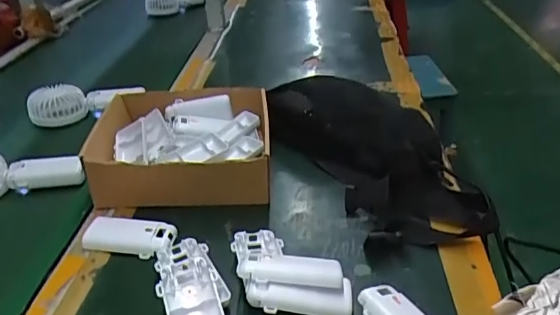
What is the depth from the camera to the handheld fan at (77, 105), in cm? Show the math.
Edges: (27, 110), (145, 91)
True span parallel to the image plane ≈ 19.8 cm
Apparent span = √((145 - 27)² + (110 - 91)²) = 120 px
Focal length ≈ 490 px
Depth = focal length · true span / apparent span = 490 · 19.8 / 120 = 80.8 cm
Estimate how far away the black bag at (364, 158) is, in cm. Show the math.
Edges: (294, 80), (482, 234)
True span parallel to the image plane ≈ 30.0 cm
Apparent span = √((482 - 294)² + (234 - 80)²) = 243 px
Depth = focal length · true span / apparent span = 490 · 30.0 / 243 = 60.5 cm
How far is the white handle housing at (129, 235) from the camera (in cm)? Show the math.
Edges: (84, 232), (173, 242)
True span parallel to the image plane ≈ 9.7 cm
Apparent span = √((173 - 84)² + (242 - 232)²) = 90 px
Depth = focal length · true span / apparent span = 490 · 9.7 / 90 = 52.8 cm
